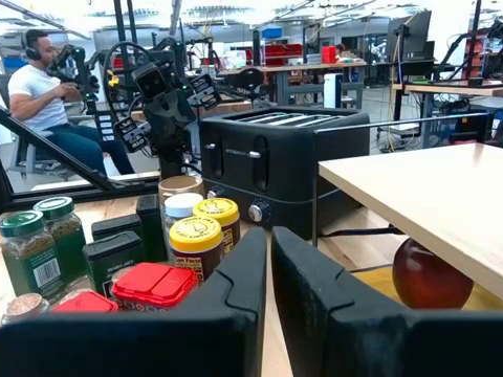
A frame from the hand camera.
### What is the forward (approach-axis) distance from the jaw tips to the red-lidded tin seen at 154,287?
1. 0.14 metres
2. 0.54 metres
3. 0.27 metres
1

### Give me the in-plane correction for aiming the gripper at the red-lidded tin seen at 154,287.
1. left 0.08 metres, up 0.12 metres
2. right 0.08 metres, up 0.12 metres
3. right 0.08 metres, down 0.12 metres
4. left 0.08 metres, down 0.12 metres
4

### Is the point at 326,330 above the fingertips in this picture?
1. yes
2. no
2

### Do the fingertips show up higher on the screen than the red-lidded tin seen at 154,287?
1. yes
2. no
1

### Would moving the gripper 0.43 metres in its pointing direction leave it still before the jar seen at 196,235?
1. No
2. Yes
1

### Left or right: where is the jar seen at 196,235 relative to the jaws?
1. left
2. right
1

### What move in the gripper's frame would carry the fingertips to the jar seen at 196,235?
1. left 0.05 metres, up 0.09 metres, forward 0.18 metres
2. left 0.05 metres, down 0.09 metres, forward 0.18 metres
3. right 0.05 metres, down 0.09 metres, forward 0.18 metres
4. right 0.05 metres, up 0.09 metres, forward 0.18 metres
2

